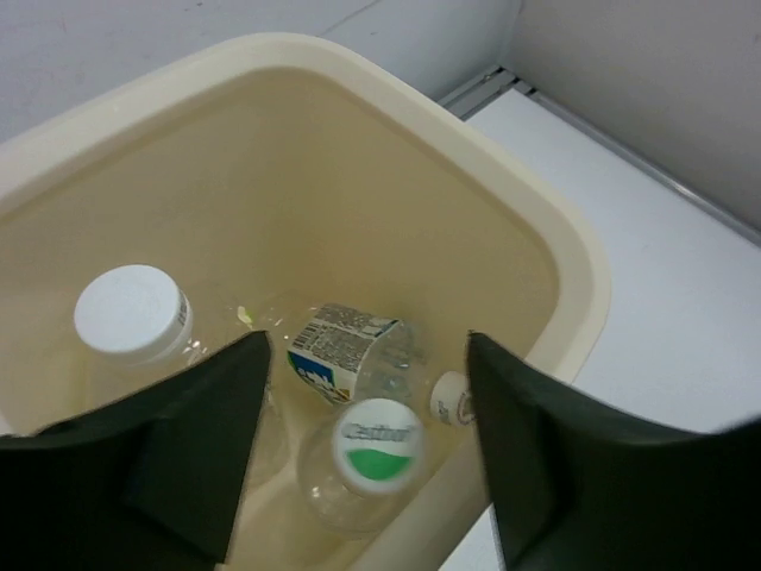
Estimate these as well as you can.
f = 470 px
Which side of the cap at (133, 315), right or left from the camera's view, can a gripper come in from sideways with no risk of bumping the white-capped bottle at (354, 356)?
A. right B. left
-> B
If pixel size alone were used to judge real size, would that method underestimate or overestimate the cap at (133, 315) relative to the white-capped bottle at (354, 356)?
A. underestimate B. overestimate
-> B
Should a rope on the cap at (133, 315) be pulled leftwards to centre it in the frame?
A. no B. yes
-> A
